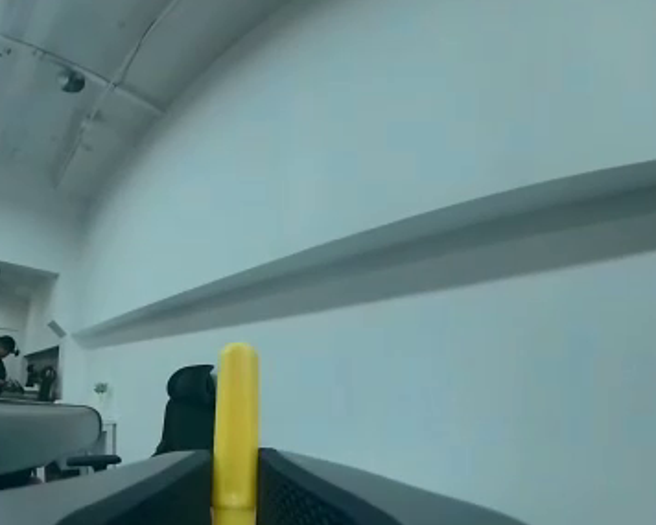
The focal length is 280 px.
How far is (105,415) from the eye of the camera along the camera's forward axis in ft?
4.547

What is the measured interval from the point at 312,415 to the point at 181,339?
0.819m

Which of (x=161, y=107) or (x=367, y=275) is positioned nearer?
(x=367, y=275)

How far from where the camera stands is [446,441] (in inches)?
25.37

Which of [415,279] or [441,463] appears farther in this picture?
[415,279]

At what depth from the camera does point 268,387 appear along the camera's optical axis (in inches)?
36.53

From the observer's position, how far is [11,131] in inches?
57.84

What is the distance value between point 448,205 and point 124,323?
190.4cm

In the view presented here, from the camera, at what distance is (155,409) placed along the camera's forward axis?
1.186 m

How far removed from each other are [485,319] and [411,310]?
0.196 metres

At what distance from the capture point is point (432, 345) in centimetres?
74.9

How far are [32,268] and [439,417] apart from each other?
3.292 metres

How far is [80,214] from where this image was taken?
230.4cm

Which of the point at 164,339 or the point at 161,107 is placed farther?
the point at 161,107

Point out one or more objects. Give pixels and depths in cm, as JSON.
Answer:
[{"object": "screwdriver", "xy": [234, 465], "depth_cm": 8.4}]

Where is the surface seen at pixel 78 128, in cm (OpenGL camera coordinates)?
(-208.9, 136.9, -180.6)

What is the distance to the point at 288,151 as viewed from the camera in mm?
1003

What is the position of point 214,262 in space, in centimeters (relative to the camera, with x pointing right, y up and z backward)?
(-43.5, 1.0, -103.0)
